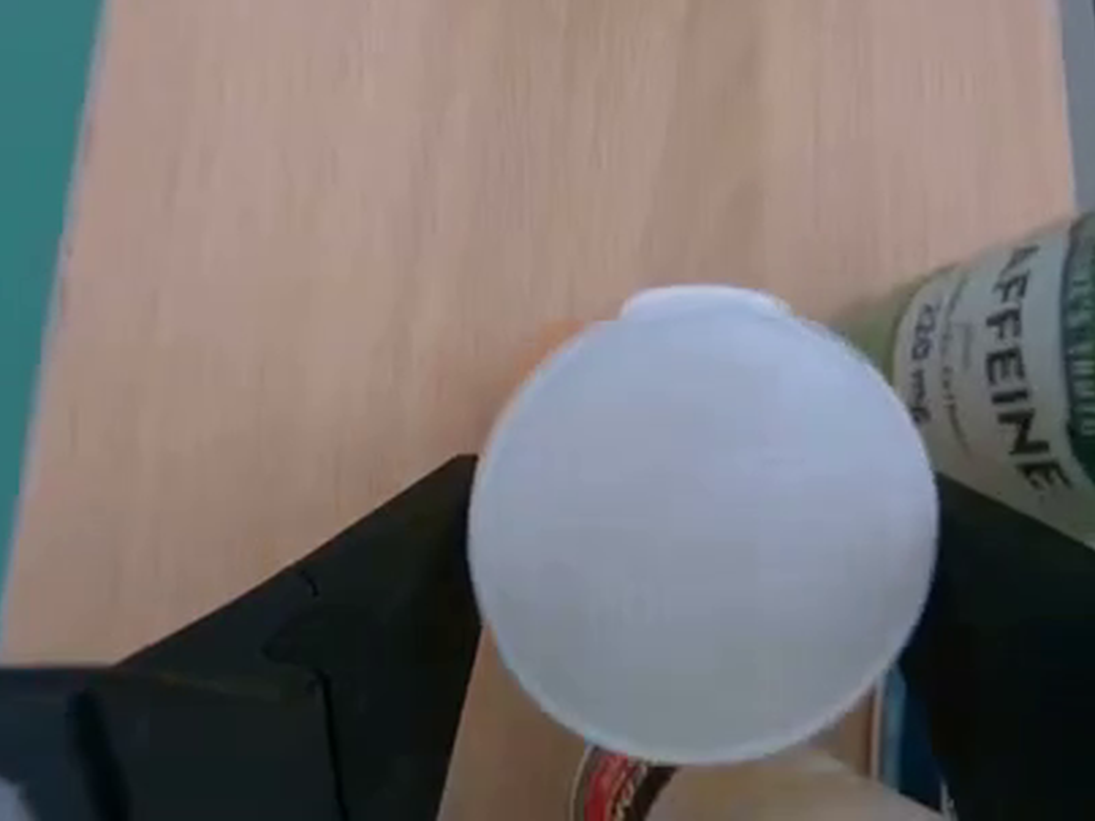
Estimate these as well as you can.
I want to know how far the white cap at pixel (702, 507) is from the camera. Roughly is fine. 8 centimetres
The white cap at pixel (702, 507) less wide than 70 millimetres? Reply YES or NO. YES
